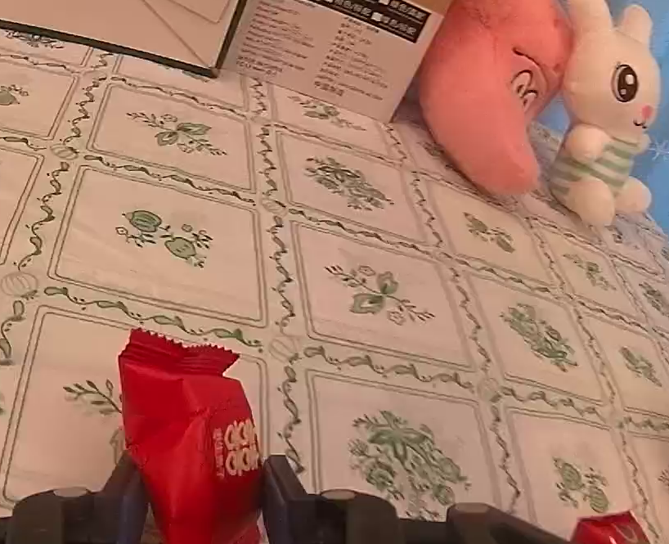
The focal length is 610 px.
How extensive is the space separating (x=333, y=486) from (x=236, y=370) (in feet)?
0.179

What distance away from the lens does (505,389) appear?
28.4 cm

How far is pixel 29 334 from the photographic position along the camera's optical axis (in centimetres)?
18.5

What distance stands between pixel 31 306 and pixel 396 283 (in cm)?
17.3

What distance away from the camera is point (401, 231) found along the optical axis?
340 millimetres

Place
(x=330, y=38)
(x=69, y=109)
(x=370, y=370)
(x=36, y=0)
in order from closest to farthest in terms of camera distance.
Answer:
1. (x=370, y=370)
2. (x=69, y=109)
3. (x=36, y=0)
4. (x=330, y=38)

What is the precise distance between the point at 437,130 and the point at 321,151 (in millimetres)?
118

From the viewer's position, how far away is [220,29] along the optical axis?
359 mm

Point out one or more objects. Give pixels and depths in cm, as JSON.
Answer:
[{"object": "plain red snack packet", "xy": [195, 456], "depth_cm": 12.7}]

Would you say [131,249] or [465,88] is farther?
[465,88]

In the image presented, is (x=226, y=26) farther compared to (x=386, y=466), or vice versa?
(x=226, y=26)

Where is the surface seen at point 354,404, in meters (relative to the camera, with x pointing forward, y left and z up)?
(0.233, -0.008, -0.051)

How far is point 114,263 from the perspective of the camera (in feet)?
0.738

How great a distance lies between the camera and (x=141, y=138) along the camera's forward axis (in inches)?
11.52

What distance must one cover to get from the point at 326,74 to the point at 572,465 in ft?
0.971

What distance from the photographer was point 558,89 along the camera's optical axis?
0.470 meters

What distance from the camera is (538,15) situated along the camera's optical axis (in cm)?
43.5

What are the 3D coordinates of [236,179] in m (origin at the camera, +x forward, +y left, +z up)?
(0.303, 0.048, 0.047)
